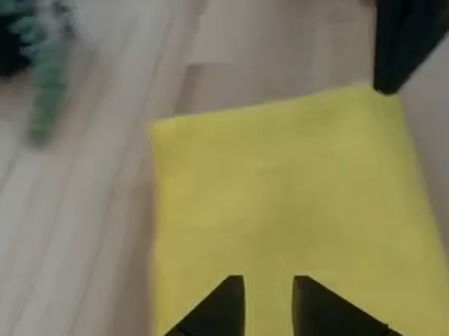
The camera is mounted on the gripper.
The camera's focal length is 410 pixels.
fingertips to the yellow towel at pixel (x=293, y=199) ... 0.131 meters
